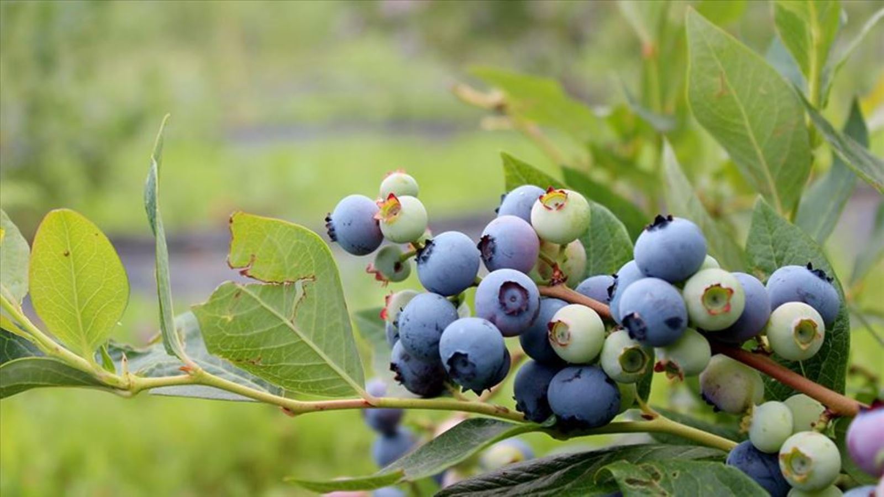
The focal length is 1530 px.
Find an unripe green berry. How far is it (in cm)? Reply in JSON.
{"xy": [714, 299], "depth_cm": 29.0}
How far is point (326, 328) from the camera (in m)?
0.33
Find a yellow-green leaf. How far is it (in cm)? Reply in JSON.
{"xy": [77, 281], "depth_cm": 33.0}
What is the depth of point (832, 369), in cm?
32.7
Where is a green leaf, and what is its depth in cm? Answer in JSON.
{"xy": [569, 471], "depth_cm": 33.0}
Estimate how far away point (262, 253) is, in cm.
32.1
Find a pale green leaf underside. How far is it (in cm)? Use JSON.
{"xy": [749, 112], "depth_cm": 38.9}
